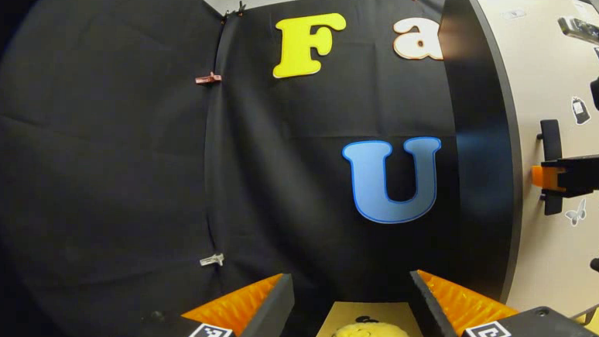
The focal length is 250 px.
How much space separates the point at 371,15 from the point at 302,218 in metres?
0.895

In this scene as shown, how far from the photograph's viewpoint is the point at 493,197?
32.1 centimetres

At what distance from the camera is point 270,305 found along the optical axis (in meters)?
0.110

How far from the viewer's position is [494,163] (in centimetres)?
30.7

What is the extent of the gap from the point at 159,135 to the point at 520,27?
874 mm

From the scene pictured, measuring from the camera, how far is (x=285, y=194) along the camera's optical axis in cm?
81.6

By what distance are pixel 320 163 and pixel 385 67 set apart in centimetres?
43.8

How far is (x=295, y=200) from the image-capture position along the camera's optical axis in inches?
31.86

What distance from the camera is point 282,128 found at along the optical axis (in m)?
0.825

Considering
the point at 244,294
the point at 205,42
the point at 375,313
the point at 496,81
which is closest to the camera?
the point at 244,294

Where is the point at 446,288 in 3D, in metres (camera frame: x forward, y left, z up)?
(0.104, -0.077, -0.078)

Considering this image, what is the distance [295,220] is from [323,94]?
19.16 inches

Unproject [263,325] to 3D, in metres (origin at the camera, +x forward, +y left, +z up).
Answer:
(0.094, 0.022, -0.083)

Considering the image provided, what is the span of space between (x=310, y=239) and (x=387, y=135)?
463 millimetres

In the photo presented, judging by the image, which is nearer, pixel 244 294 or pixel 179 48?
pixel 244 294

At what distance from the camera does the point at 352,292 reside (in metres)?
0.771

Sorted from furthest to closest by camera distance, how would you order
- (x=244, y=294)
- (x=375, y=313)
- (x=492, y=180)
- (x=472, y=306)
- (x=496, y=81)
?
(x=375, y=313) > (x=492, y=180) > (x=496, y=81) > (x=244, y=294) > (x=472, y=306)

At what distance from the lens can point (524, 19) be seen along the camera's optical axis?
0.195 m

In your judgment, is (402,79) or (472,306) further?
(402,79)

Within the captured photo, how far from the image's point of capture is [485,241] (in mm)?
351

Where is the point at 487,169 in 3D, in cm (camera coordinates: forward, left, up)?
(34.5, -32.7, -0.5)

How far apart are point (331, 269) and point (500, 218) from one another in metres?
0.618
